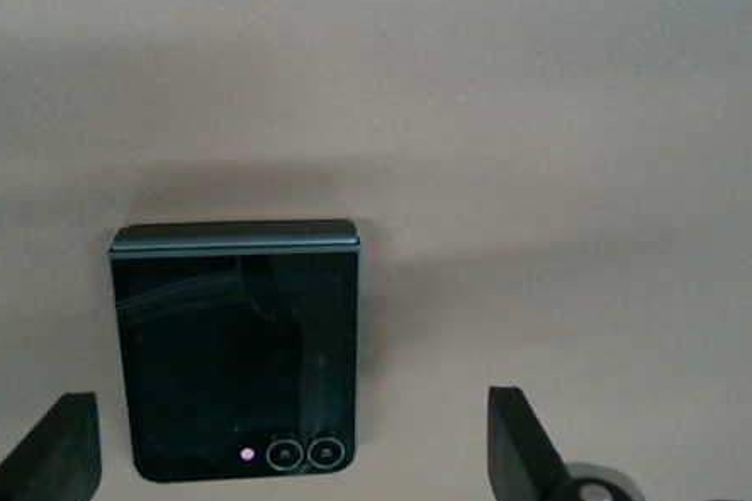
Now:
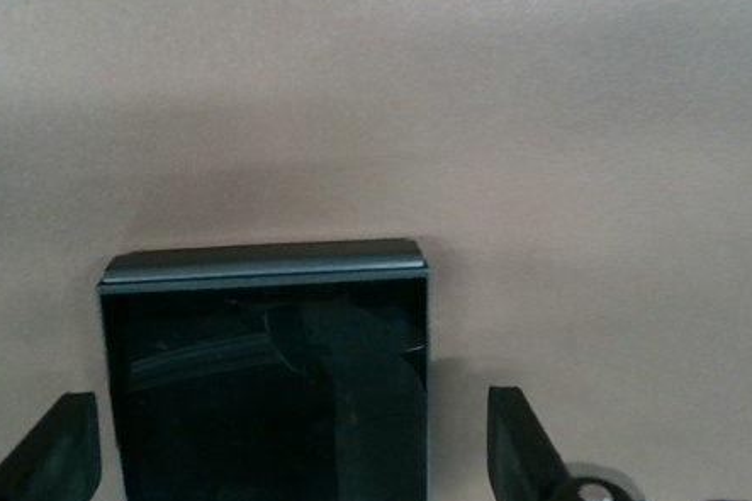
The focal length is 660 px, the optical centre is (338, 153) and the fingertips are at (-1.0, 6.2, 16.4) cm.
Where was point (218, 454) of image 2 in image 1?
[198, 377]
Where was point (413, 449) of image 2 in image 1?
[344, 373]
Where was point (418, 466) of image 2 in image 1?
[349, 386]
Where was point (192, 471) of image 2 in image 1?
[178, 389]
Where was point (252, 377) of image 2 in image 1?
[225, 321]
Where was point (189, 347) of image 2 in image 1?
[174, 283]
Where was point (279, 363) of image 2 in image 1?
[246, 303]
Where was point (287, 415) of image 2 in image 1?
[251, 349]
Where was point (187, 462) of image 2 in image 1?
[175, 383]
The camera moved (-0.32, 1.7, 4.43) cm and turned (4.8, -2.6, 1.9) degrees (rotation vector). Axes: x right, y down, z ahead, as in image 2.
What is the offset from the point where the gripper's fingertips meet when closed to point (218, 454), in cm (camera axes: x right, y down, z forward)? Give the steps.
Match in image 1: (198, 377)
Lens distortion: small
With the camera's turn undone = (198, 377) rotated by (-4.8, 2.6, -1.9) degrees = (234, 443)
Parallax in x = 234 - 218 = 16 px
Pixels from centre = 234 - 338 = -104 px
Depth = (focal length * move right - pixels from centre * move ahead) / parallax = (660 * (-0.32) - (-104) * 4.43) / 16 = (-211.2 - (-460.72)) / 16 = 249.52 / 16 = 15.6 cm
Right of the camera = (x - centre x) * depth / focal length = (218 - 338) * 15.6 / 660 = -2.8 cm
Down from the camera = (y - centre y) * depth / focal length = (454 - 153) * 15.6 / 660 = 7.1 cm
From the fingertips = (right, down, depth) - fingertips = (-2.8, 7.1, 15.6) - (-1.0, 6.2, 16.4) = (-1.8, 0.9, -0.8) cm
If I closed now, would that point be between the fingertips? yes
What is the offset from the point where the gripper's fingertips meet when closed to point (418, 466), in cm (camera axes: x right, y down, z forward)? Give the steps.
Match in image 1: (349, 386)
Lens distortion: small
With the camera's turn undone = (349, 386) rotated by (-4.8, 2.6, -1.9) degrees = (389, 450)
Parallax in x = 389 - 418 = -29 px
Pixels from centre = 389 - 338 = 51 px
Depth = (focal length * move right - pixels from centre * move ahead) / parallax = (660 * (-0.32) - 51 * 4.43) / (-29) = (-211.2 - 225.93) / (-29) = -437.13 / (-29) = 15.1 cm
Right of the camera = (x - centre x) * depth / focal length = (418 - 338) * 15.1 / 660 = 1.8 cm
Down from the camera = (y - centre y) * depth / focal length = (466 - 153) * 15.1 / 660 = 7.2 cm
From the fingertips = (right, down, depth) - fingertips = (1.8, 7.2, 15.1) - (-1.0, 6.2, 16.4) = (2.8, 1.0, -1.3) cm
If I closed now, would that point be between the fingertips? maybe
